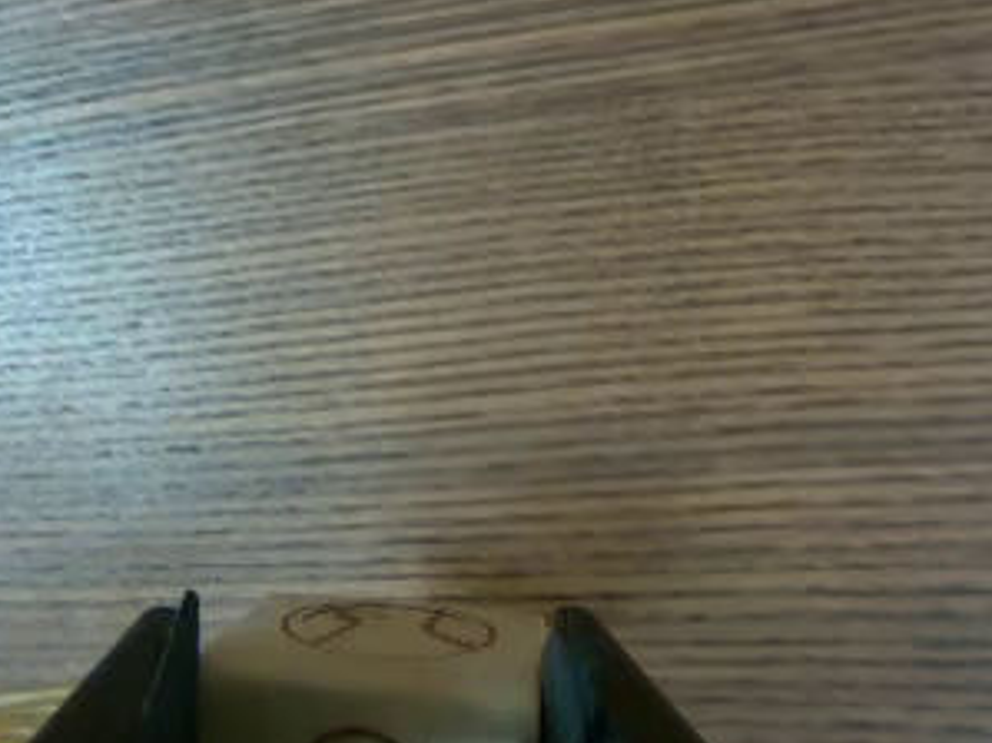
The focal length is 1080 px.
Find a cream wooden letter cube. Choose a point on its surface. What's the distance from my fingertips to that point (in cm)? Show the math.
Where the fingertips would meet: at (369, 662), depth ≈ 9.5 cm
Cream wooden letter cube: at (369, 694), depth ≈ 8.2 cm
Ahead = object depth - fingertip depth = 8.2 - 9.5 = -1.3 cm
Right of the fingertips ≈ 0.0 cm
Down from the fingertips ≈ -0.2 cm
Total distance = sqrt(ahead^2 + right^2 + down^2) = sqrt((-1.3)^2 + 0.0^2 + (-0.2)^2) = 1.3 cm
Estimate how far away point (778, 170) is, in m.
0.135
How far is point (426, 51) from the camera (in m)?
0.145
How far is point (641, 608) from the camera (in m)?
0.138
